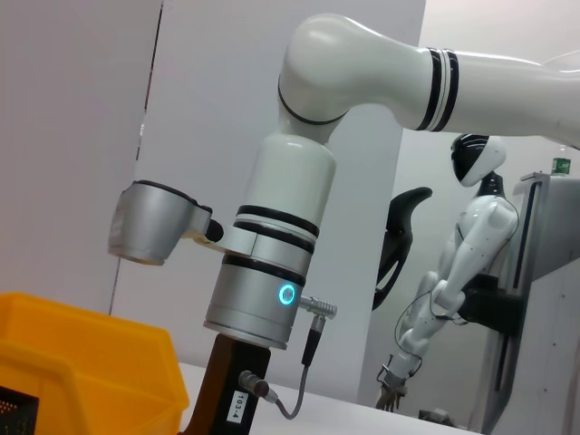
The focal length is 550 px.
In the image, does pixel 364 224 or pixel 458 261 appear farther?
pixel 458 261

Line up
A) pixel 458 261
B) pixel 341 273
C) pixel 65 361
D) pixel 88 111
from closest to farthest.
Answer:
pixel 65 361, pixel 88 111, pixel 341 273, pixel 458 261

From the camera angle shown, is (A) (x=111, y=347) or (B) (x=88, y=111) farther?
(B) (x=88, y=111)

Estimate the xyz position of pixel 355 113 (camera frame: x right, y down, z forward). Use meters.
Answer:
(0.107, -0.158, 0.821)

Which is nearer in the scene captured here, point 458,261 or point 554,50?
point 458,261

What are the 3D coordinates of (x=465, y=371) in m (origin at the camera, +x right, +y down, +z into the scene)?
(0.809, 0.677, 2.483)

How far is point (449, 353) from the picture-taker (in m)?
2.501

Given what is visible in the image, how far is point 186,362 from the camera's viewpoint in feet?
2.790

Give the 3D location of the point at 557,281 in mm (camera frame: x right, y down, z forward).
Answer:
(974, 220, 1985)

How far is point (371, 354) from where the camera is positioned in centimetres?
257.0

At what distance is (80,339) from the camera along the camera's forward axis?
53.8 centimetres

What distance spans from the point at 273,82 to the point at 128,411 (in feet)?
1.715

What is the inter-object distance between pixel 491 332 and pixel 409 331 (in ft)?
1.252

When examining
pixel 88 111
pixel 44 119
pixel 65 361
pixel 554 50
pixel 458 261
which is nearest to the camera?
pixel 65 361

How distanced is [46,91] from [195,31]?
295 mm

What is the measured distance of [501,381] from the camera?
2052 millimetres

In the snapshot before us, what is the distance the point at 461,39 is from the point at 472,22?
0.091 metres

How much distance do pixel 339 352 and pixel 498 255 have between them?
1447mm

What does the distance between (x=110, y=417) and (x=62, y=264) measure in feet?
0.936

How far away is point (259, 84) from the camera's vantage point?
843 millimetres

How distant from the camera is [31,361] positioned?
401 millimetres

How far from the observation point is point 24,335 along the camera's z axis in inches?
21.85

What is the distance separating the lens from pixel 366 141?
2.683 feet
